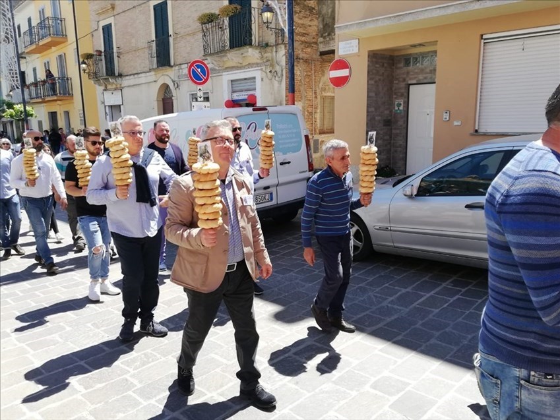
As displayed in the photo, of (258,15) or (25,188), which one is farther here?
(258,15)

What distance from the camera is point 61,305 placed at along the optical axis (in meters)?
5.62

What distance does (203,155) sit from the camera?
283 centimetres

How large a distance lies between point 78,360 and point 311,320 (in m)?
2.31

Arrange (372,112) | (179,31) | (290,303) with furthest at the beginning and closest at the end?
(179,31)
(372,112)
(290,303)

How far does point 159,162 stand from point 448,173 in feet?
11.6

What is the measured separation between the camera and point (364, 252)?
669 centimetres

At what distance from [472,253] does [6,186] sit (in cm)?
732

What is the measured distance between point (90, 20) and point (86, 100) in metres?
4.66

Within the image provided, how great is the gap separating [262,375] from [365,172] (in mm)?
2027

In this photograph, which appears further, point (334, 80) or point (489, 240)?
point (334, 80)

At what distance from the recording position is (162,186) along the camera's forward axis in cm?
476

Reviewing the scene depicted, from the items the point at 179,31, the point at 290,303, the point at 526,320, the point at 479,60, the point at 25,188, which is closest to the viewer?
the point at 526,320

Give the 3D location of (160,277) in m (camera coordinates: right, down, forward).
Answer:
(-1.69, 0.96, 6.49)

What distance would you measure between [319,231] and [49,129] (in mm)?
33181

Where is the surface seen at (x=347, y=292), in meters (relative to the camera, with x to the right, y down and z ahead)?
(0.83, 1.02, 5.66)

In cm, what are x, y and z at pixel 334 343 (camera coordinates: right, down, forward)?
(53, 128, 439)

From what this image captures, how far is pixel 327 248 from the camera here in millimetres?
4386

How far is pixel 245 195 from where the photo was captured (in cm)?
336

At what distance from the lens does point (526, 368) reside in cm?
171

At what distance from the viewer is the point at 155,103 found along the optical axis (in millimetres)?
20551

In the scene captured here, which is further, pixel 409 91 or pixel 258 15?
pixel 258 15

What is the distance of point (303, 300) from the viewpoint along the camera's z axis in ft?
17.9
